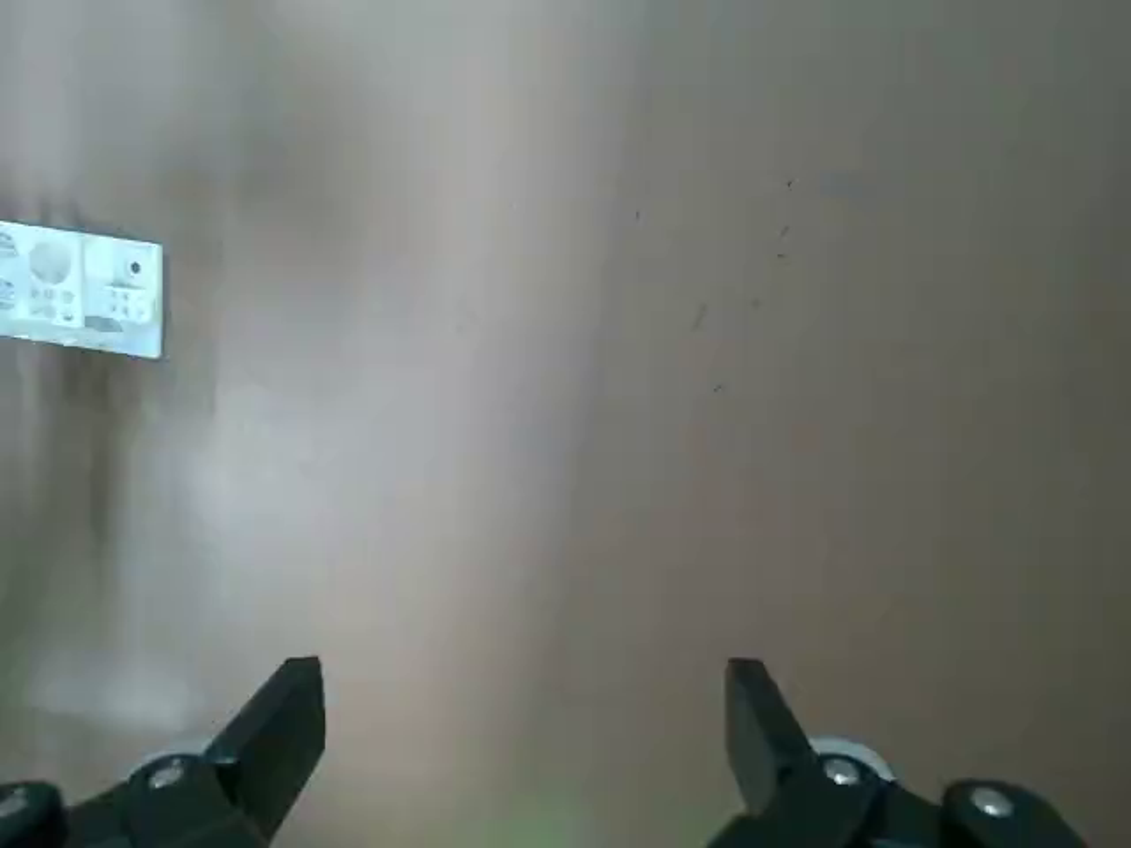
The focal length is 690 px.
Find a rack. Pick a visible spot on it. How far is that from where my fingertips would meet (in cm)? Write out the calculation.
Where the fingertips would meet: at (530, 666), depth ≈ 15.6 cm
Rack: at (80, 294), depth ≈ 59.1 cm
Forward = object depth - fingertip depth = 59.1 - 15.6 = 43.5 cm
Right of the fingertips ≈ -41.6 cm
Down from the fingertips ≈ -17.1 cm
Distance = √(forward² + right² + down²) = √(43.5² + (-41.6)² + (-17.1)²) = 62.6 cm
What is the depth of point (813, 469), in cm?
58.0
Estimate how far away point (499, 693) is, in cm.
64.1
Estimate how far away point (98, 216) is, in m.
0.588
